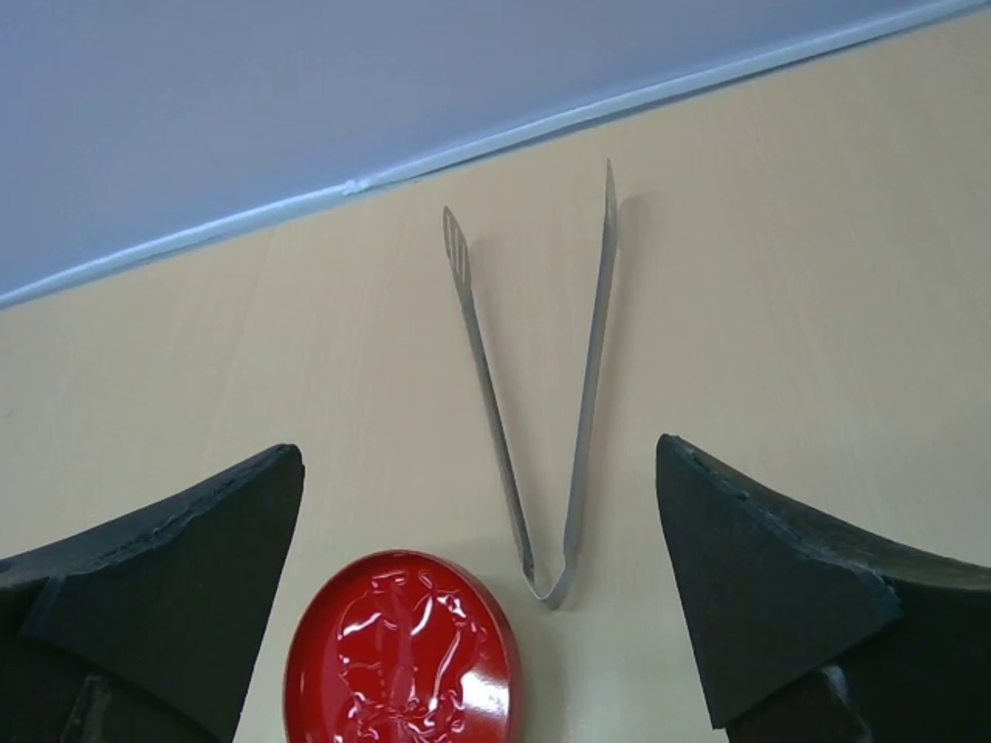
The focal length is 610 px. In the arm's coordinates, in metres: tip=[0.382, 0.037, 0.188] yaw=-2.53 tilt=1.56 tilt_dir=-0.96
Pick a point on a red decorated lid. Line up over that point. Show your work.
Red decorated lid: at (404, 657)
Spot straight below the gripper: (618, 637)
Error right in the picture: about -0.090 m
Error up in the picture: about -0.005 m
Picture right, in the arm's axes = (cos(yaw), sin(yaw)) = (cos(-2.53), sin(-2.53)) = (-0.819, -0.574)
Picture up, in the arm's axes = (-sin(yaw), cos(yaw)) = (0.574, -0.819)
Move = error right * picture right + error up * picture up = -0.090 * (-0.819, -0.574) + (-0.005) * (0.574, -0.819) = (0.071, 0.056) m
New position = tip + move = (0.382, 0.037) + (0.071, 0.056) = (0.453, 0.093) m
Distance to move = sqrt(0.071^2 + 0.056^2) = 0.090 m
Lined up before the move (within 0.02 m)? 0.090 >= 0.02, so no
